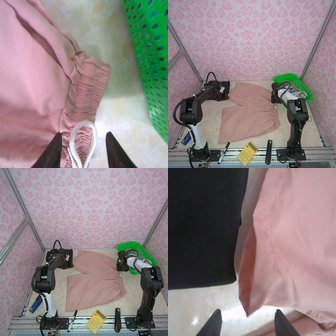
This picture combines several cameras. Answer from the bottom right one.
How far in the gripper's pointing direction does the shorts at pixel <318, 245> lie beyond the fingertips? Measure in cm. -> approx. 9.0 cm
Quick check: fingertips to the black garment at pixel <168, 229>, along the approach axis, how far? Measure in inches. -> approx. 0.8 in
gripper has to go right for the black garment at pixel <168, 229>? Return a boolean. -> false
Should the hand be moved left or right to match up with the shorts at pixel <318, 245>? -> right
